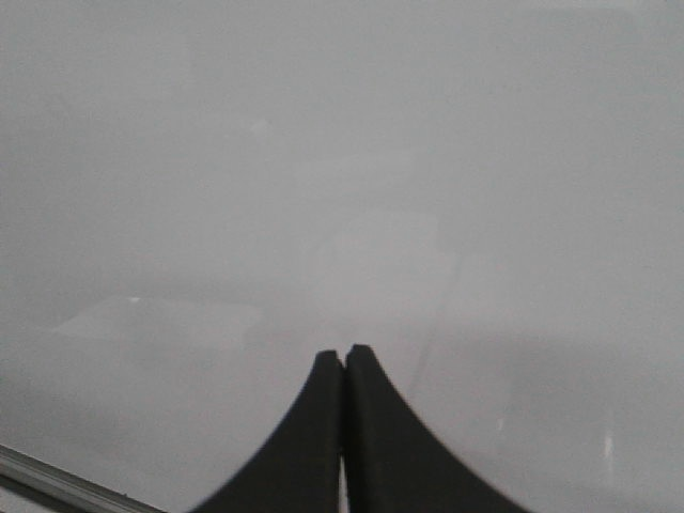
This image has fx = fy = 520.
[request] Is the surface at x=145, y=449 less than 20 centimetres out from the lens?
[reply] no
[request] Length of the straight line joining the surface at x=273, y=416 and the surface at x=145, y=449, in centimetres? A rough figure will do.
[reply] About 9 centimetres apart.
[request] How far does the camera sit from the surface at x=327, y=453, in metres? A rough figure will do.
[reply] 0.07 metres.
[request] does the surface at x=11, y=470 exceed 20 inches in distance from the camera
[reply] no
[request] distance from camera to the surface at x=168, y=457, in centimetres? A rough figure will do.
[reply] It's about 30 centimetres away.
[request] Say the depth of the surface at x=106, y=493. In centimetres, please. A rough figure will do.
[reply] Around 31 centimetres.
